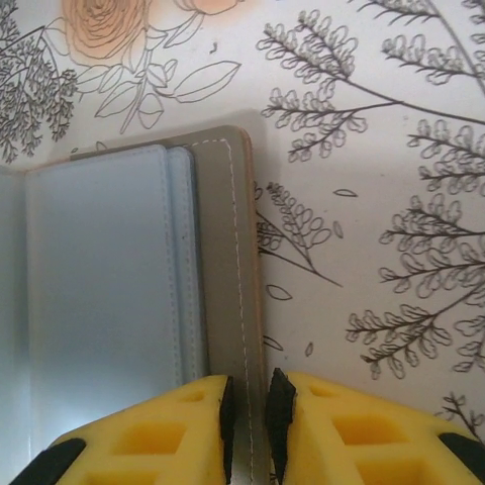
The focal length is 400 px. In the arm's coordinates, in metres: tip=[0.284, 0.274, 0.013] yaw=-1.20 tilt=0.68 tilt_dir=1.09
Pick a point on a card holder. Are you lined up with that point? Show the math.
Card holder: at (114, 294)
Going straight down, the gripper lands at: (262, 392)
Gap right in the picture: about -0.035 m
Gap up in the picture: about 0.024 m
Picture right, in the arm's axes = (cos(yaw), sin(yaw)) = (cos(-1.20), sin(-1.20)) = (0.362, -0.932)
Picture up, in the arm's axes = (-sin(yaw), cos(yaw)) = (0.932, 0.362)
Move = gap right * picture right + gap up * picture up = -0.035 * (0.362, -0.932) + 0.024 * (0.932, 0.362) = (0.010, 0.041) m
Target = tip + move = (0.284, 0.274) + (0.010, 0.041) = (0.294, 0.315) m
Distance to move = sqrt(0.010^2 + 0.041^2) = 0.042 m
Lined up (within 0.02 m)? 0.042 >= 0.02, so no
